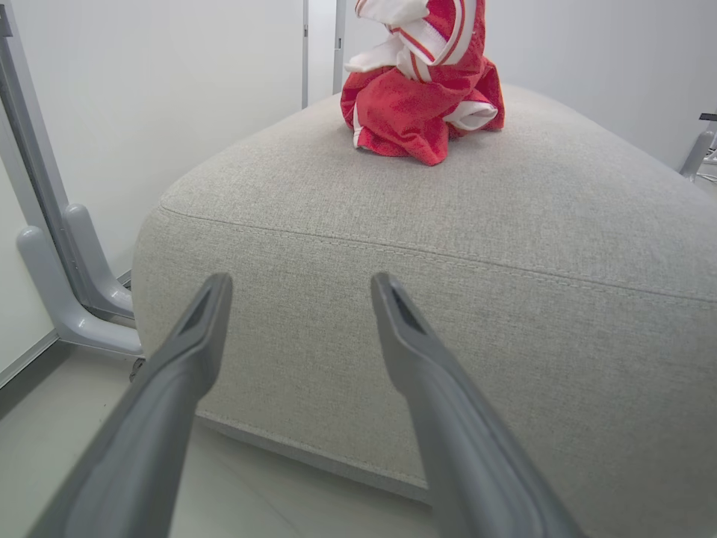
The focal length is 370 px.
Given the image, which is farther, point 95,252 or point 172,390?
point 95,252

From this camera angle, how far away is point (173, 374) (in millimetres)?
70

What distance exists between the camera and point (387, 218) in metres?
0.28

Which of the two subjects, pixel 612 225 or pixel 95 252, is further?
pixel 95 252

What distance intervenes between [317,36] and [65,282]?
3.868 ft

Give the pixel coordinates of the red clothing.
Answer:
(426,96)

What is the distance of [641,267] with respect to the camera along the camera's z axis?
24.7 centimetres

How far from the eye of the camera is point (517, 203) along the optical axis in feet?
0.93

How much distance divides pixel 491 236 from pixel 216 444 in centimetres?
42.8

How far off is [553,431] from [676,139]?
4.345ft

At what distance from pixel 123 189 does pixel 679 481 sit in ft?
2.50

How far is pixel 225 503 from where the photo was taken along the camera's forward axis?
1.345 ft

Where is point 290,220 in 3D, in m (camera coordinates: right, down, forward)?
(-0.053, -0.038, 0.281)

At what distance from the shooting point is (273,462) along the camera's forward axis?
0.46 m

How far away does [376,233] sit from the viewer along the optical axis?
0.27m

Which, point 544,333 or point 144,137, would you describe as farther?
point 144,137

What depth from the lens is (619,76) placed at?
1.12 m

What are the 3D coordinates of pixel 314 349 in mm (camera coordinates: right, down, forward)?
(-34, 62, 283)
